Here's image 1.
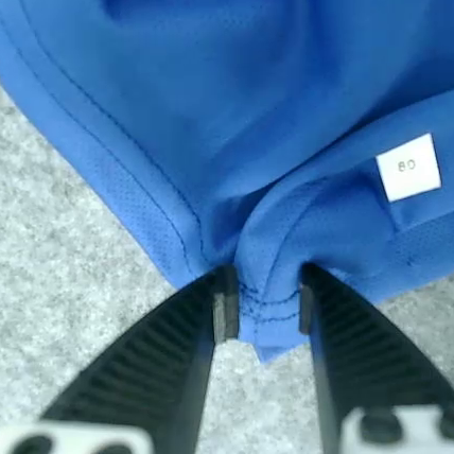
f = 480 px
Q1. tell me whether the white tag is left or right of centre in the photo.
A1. Right

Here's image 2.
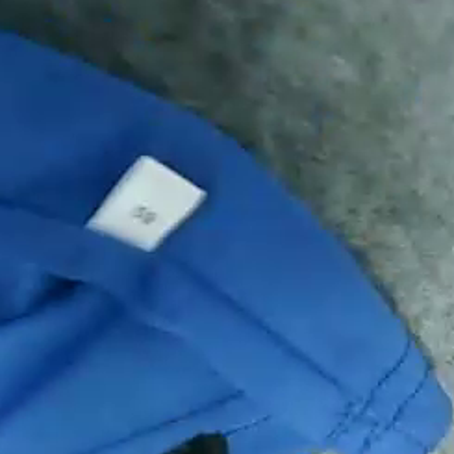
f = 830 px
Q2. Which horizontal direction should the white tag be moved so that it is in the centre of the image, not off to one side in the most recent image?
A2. Right

